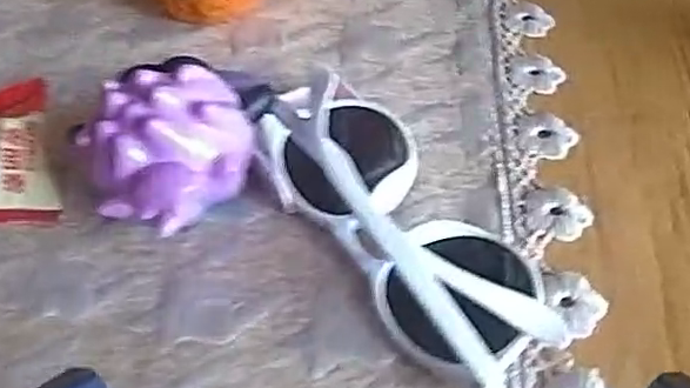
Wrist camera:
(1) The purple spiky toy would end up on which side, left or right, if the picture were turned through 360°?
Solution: left
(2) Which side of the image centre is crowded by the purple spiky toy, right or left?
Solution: left
